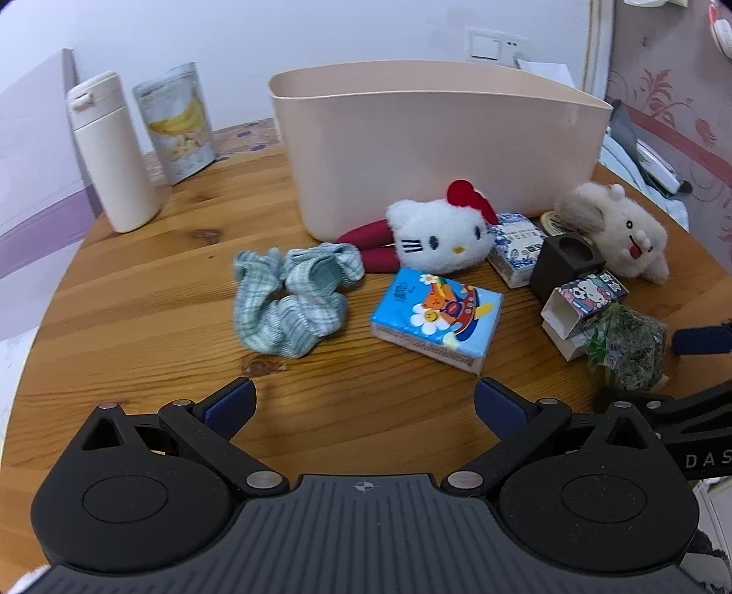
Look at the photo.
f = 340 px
hey which is further back, the spot at (403,175) or the spot at (156,235)
Tell me briefly.

The spot at (156,235) is further away.

Where along the depth axis is the spot at (447,316), counting from the camera? Roughly is fine. Tell me briefly.

176 millimetres.

Does the spot at (223,405) lie farther from the camera than the spot at (473,378)? Yes or no?

no

The spot at (609,127) is how far from the camera? Roughly is fine. Tell me briefly.

It's 480 millimetres away.

What is the Euclidean distance between the spot at (403,175) and the spot at (609,127)? Roughly is fine. Tell me briefly.

The distance is about 592 millimetres.

Estimate depth: the spot at (343,572). Roughly is fine. Tell me briefly.

It's roughly 38 millimetres from the lens.

What is the true 3D distance from the spot at (223,405) to the spot at (473,378)? Roughly is fine. Tell me briefly.

126 millimetres or so.

